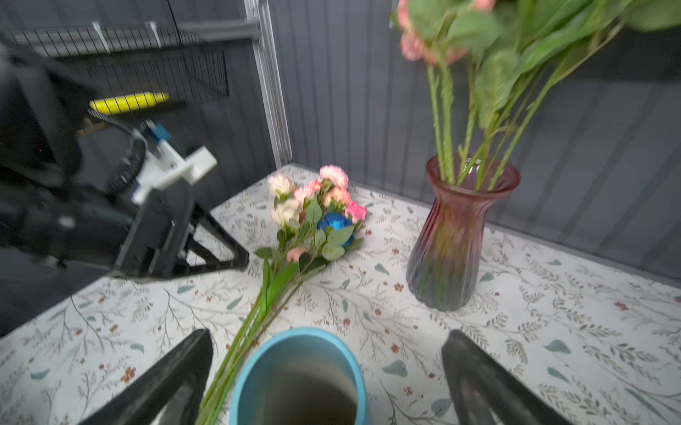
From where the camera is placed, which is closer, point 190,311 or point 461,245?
point 461,245

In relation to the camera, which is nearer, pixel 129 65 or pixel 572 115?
pixel 572 115

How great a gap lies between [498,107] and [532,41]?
53 millimetres

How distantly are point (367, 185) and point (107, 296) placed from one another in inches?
24.95

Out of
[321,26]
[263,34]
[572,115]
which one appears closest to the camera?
[572,115]

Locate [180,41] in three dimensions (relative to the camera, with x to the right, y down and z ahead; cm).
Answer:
(-32.7, -34.1, 52.1)

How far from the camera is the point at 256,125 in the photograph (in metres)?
0.776

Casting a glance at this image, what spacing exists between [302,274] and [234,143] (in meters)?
0.478

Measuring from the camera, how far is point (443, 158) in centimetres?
28.9

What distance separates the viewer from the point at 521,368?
31.6 cm

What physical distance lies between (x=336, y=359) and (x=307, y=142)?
2.268 ft

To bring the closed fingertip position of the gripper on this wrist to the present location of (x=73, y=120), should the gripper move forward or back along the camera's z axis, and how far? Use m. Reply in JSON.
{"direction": "forward", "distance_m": 0.058}

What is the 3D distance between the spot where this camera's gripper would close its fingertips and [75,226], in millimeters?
192

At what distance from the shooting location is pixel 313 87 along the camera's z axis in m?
0.667

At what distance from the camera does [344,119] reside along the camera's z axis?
0.650m

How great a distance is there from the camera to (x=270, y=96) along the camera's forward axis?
76.3 centimetres

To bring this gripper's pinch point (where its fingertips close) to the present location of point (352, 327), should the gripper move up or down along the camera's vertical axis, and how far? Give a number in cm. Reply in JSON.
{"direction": "down", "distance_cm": 12.4}

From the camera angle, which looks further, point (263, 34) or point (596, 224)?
point (263, 34)

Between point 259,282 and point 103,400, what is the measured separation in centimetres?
24.4

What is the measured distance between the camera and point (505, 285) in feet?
1.358

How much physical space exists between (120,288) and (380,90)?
667mm

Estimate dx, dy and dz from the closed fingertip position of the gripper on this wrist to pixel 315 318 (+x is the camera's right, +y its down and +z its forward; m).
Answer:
(-0.024, 0.118, 0.296)

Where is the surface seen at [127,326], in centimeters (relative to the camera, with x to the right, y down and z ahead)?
(-34.0, 18.5, 40.1)

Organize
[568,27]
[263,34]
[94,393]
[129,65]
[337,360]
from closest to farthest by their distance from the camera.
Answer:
1. [337,360]
2. [568,27]
3. [94,393]
4. [129,65]
5. [263,34]

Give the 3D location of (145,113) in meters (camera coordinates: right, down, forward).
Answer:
(-0.308, -0.148, 0.398)

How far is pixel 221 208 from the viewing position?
66.1 cm

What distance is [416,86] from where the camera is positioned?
0.504m
